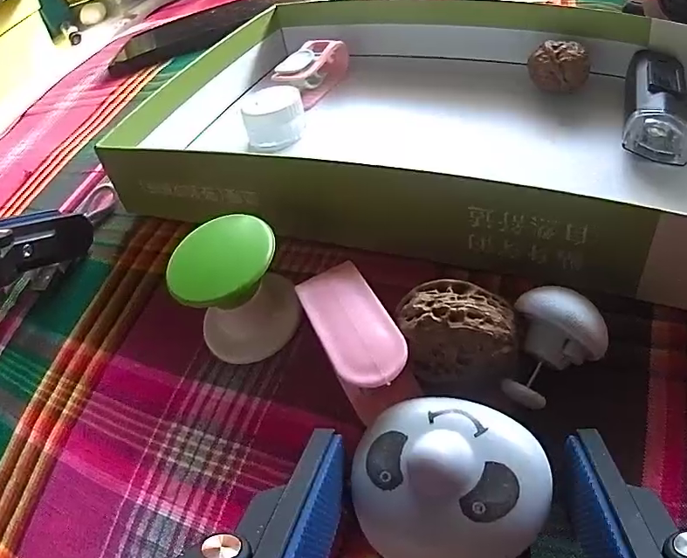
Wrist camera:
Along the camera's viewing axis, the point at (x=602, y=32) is 21.1 cm out.
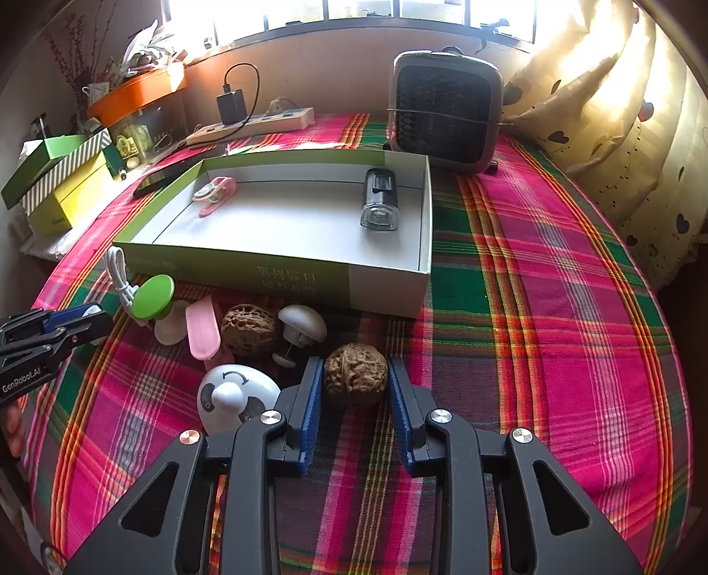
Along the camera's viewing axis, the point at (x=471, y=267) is 17.0 cm out.
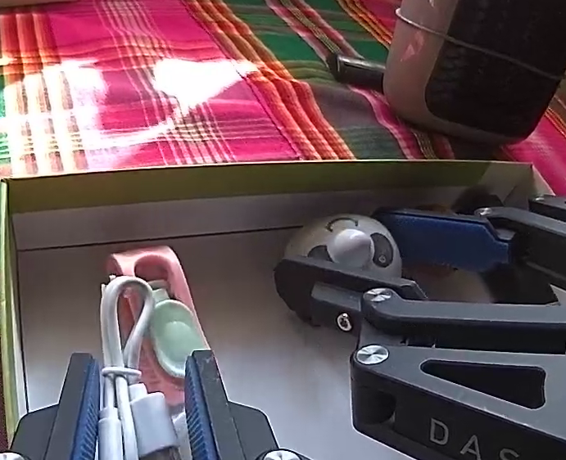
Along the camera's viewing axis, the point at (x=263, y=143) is 23.3 cm out.
